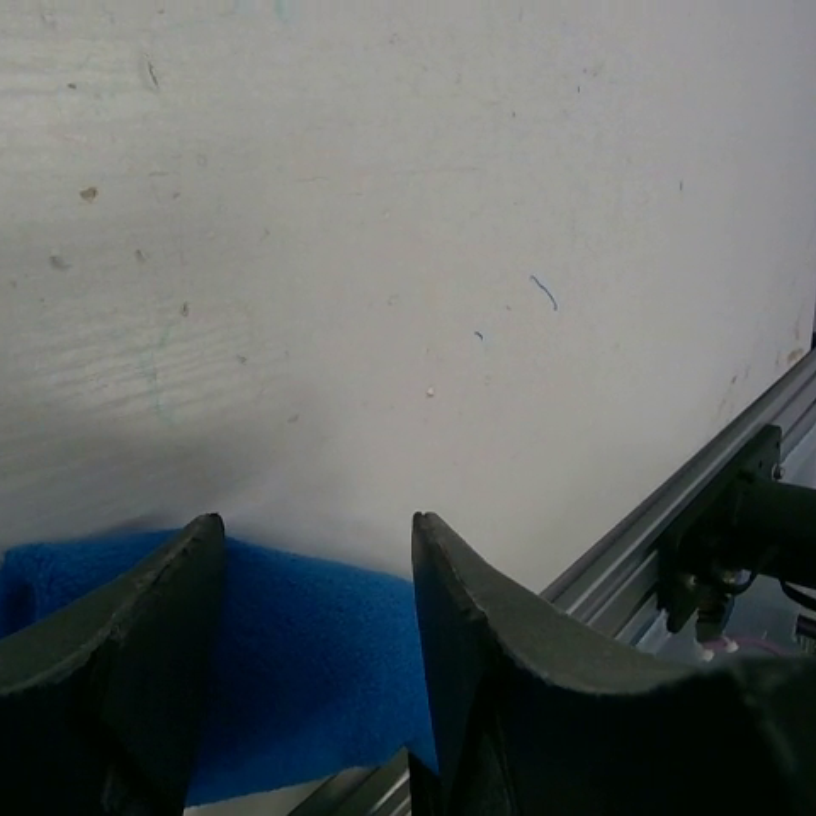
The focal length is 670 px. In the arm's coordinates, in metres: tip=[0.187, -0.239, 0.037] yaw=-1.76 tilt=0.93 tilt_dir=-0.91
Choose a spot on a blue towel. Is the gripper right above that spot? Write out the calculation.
Blue towel: pixel (318, 687)
Spot straight below the gripper: (239, 490)
Error right in the image ≈ -0.004 m
Error up in the image ≈ -0.036 m
Image right, in the arm's axes = (cos(yaw), sin(yaw)) = (cos(-1.76), sin(-1.76)) = (-0.188, -0.982)
Image up, in the arm's axes = (-sin(yaw), cos(yaw)) = (0.982, -0.188)
Move = error right × image right + error up × image up = -0.004 × (-0.188, -0.982) + (-0.036) × (0.982, -0.188) = (-0.035, 0.011) m
Target = tip + move = (0.187, -0.239) + (-0.035, 0.011) = (0.152, -0.228) m
Length of the move = √((-0.035)² + 0.011²) = 0.037 m
Lined up (within 0.02 m)? 0.037 ≥ 0.02, so no
